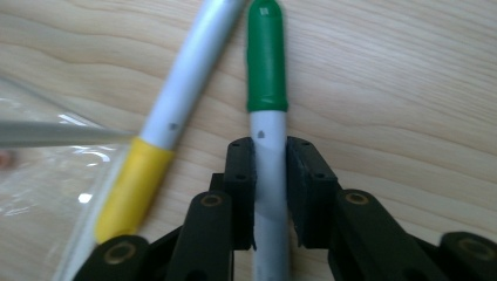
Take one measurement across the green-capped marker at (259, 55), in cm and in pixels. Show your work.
True span ≈ 1.3 cm
Edge pixels: (246, 56), (284, 55)
Span in the image = √((284 - 246)² + (56 - 55)²) = 38 px
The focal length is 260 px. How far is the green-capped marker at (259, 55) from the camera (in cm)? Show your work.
Depth = focal length × true span / span in the image = 260 × 1.3 / 38 = 8.9 cm
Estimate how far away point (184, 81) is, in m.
0.108
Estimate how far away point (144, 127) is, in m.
0.108
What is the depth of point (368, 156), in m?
0.110
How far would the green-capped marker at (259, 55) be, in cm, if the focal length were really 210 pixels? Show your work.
Depth = focal length × true span / span in the image = 210 × 1.3 / 38 = 7.2 cm
